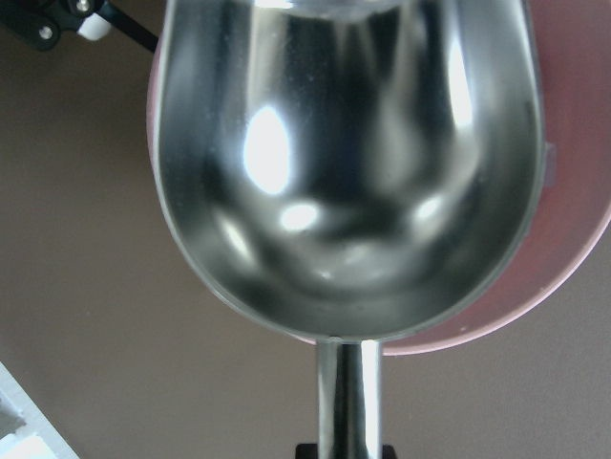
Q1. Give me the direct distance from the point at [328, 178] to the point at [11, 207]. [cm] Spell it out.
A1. Twenty-eight centimetres.

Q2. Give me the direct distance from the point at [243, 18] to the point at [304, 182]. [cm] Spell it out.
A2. Five centimetres.

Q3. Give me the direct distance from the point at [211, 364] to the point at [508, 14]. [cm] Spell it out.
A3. Twenty-six centimetres.

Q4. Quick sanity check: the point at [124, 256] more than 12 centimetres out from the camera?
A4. Yes.

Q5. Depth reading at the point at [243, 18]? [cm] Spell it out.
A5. Twelve centimetres.

